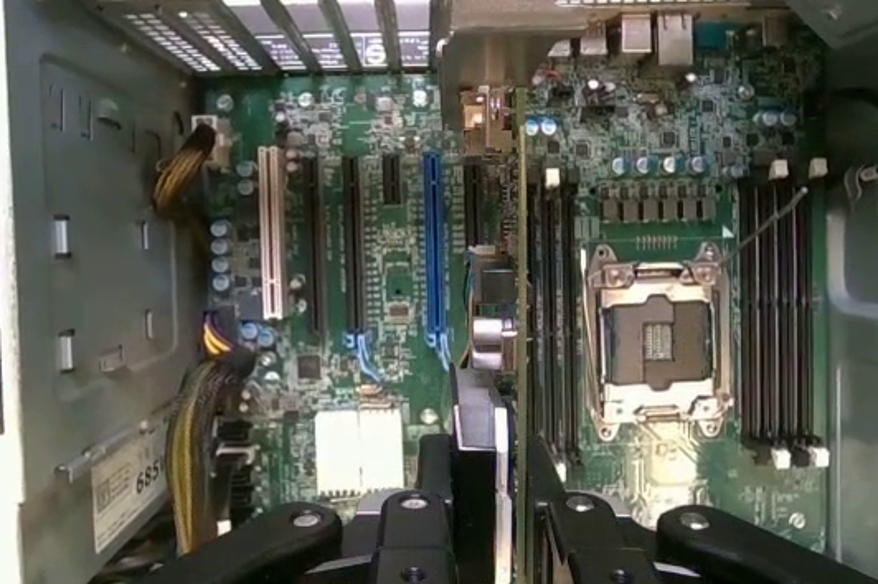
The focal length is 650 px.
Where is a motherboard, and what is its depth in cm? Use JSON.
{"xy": [664, 183], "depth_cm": 33.7}
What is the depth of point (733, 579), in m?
0.099
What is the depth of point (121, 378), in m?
0.255
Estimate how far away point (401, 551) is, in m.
0.095
